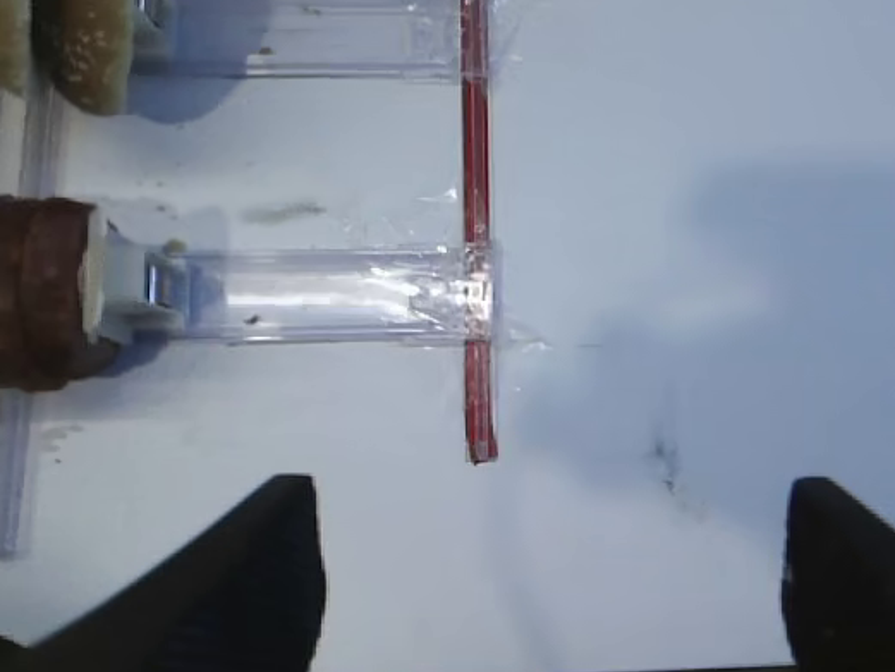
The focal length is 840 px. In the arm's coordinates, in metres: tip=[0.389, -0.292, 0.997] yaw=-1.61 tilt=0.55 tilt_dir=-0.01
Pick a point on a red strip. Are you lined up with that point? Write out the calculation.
Red strip: at (478, 370)
Spot straight below the gripper: (560, 486)
Error right in the picture: about -0.032 m
Error up in the picture: about 0.044 m
Picture right, in the arm's axes = (cos(yaw), sin(yaw)) = (cos(-1.61), sin(-1.61)) = (-0.039, -0.999)
Picture up, in the arm's axes = (-sin(yaw), cos(yaw)) = (0.999, -0.039)
Move = error right * picture right + error up * picture up = -0.032 * (-0.039, -0.999) + 0.044 * (0.999, -0.039) = (0.045, 0.030) m
Goal = tip + move = (0.389, -0.292) + (0.045, 0.030) = (0.434, -0.262) m
Length of the move = sqrt(0.045^2 + 0.030^2) = 0.054 m
Lined up (within 0.02 m)? 0.054 >= 0.02, so no
